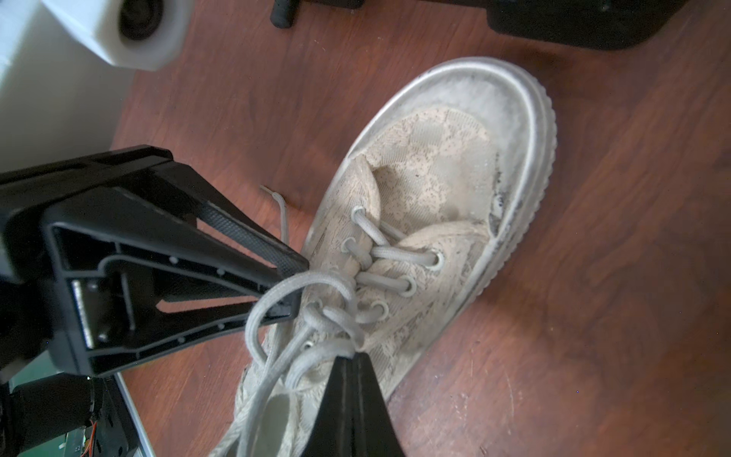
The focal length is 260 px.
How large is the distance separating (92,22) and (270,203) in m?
0.14

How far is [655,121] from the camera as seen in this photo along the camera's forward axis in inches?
4.46

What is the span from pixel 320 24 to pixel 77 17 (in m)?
0.17

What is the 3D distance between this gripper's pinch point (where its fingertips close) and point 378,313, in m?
0.03

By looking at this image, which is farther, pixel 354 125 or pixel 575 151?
pixel 354 125

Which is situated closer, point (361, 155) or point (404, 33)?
point (361, 155)

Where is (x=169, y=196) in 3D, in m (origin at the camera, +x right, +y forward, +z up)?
(-0.085, 0.119, 0.012)

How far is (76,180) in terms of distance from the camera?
0.329ft

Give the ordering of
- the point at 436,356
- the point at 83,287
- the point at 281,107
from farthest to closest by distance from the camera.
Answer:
the point at 281,107 > the point at 436,356 > the point at 83,287

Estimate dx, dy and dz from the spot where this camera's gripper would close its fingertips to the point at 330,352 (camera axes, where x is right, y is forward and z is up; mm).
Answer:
(-9, -4, 8)

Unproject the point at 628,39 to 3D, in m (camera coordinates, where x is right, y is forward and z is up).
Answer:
(0.120, 0.111, 0.075)

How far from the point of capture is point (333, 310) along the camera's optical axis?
4.14 inches

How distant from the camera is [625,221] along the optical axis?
4.55 inches

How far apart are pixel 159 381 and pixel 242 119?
267 millimetres

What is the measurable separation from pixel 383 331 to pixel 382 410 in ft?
0.15

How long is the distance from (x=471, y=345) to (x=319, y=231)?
0.334ft

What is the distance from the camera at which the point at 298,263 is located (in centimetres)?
12.2

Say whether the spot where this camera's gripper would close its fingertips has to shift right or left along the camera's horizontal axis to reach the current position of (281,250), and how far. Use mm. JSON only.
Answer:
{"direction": "left", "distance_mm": 34}

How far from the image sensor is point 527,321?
130 millimetres

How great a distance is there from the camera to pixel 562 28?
11.6cm

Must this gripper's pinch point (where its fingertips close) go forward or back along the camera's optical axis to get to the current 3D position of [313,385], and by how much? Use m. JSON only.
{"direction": "forward", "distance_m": 0.021}

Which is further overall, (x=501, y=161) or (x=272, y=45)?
(x=272, y=45)

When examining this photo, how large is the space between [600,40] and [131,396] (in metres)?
0.48

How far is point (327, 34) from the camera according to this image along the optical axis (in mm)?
198

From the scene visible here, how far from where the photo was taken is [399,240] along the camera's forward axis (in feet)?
0.39

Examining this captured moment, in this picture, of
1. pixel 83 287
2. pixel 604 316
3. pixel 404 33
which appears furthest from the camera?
pixel 404 33

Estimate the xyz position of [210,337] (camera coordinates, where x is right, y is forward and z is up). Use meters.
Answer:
(-0.066, 0.118, -0.049)
